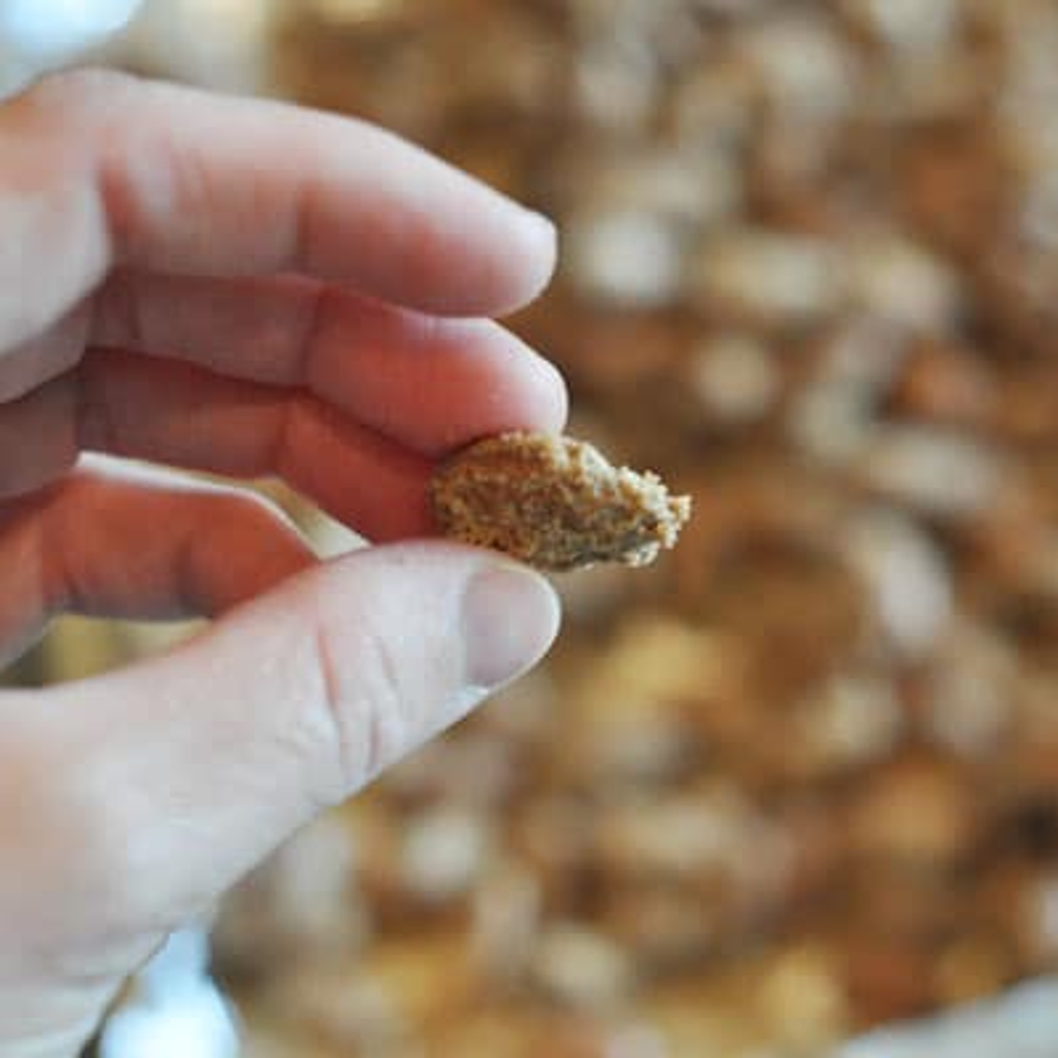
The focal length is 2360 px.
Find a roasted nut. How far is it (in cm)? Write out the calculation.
Pixel: (555, 502)
Opposite edges: (430, 483), (682, 523)
Apparent size = sqrt((682 - 430)^2 + (523 - 483)^2) = 255 px
Real size ≈ 3.2 cm
Distance = focal length * real size / apparent size = 2360 * 3.2 / 255 = 29.6 cm
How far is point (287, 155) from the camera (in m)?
0.272
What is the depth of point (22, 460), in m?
0.309
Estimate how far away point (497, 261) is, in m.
0.285
